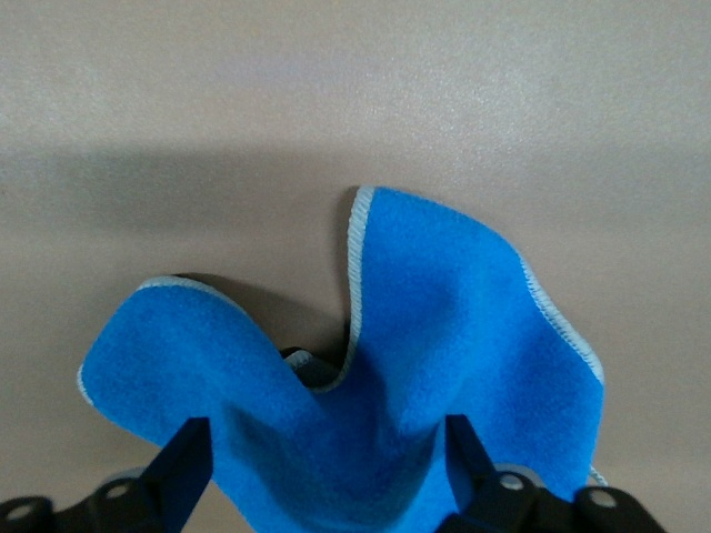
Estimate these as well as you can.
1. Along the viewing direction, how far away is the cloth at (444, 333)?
5.5 inches
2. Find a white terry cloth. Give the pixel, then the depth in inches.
Not in this picture
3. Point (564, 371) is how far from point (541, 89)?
4.1 inches
